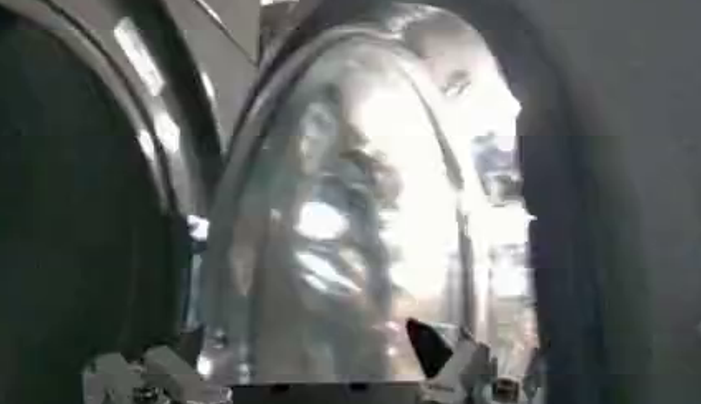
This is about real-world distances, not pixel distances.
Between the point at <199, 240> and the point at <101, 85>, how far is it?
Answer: 195 millimetres
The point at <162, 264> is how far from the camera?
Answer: It's about 572 millimetres away.
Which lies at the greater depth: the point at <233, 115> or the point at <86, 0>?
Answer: The point at <233, 115> is the more distant one.
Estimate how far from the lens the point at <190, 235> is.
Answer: 581 millimetres from the camera.
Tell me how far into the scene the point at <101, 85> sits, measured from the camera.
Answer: About 476 millimetres.
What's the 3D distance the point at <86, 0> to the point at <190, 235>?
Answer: The distance is about 256 millimetres.
